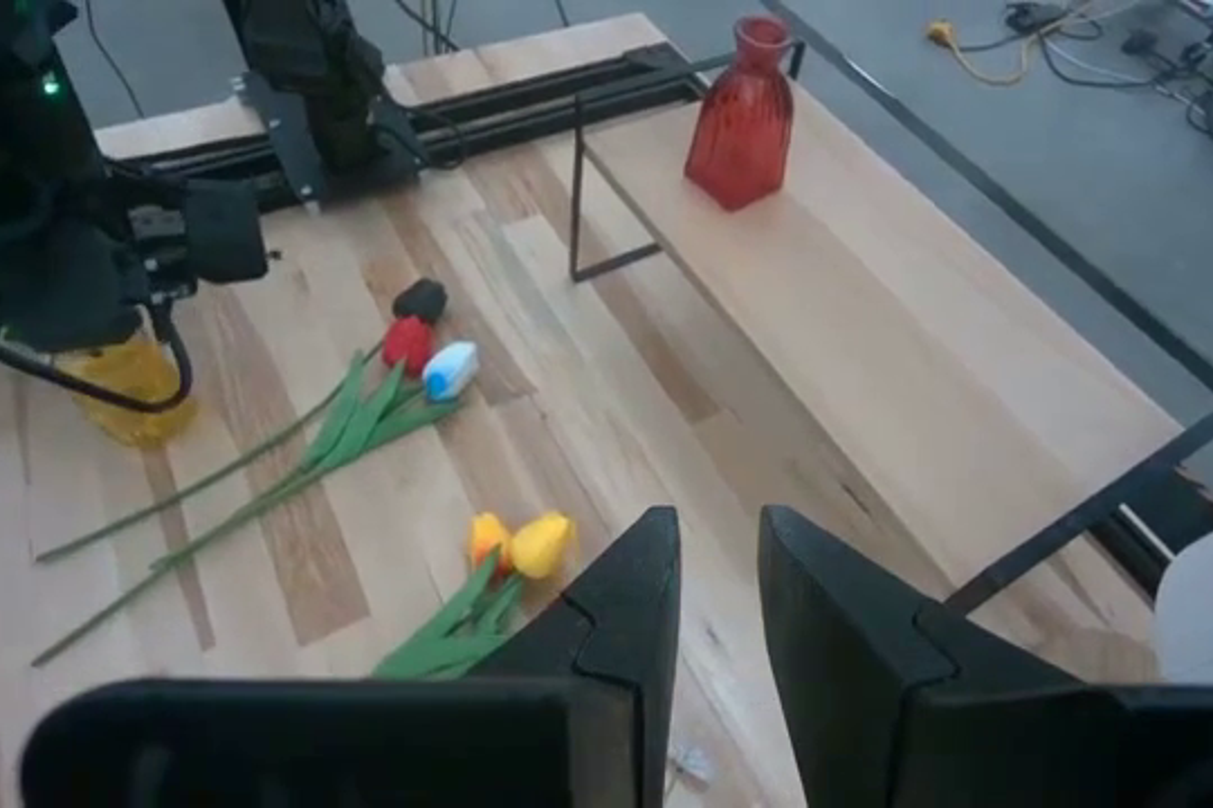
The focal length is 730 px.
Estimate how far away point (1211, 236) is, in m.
2.114
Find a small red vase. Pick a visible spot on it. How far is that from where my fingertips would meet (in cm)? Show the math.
Where the fingertips would meet: at (720, 532), depth ≈ 10.9 cm
Small red vase: at (744, 122), depth ≈ 46.2 cm
Forward = object depth - fingertip depth = 46.2 - 10.9 = 35.3 cm
Right of the fingertips ≈ 5.0 cm
Down from the fingertips ≈ -20.0 cm
Distance = √(forward² + right² + down²) = √(35.3² + 5.0² + (-20.0)²) = 40.9 cm
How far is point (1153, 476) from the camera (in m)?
0.384
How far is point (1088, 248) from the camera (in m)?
2.050
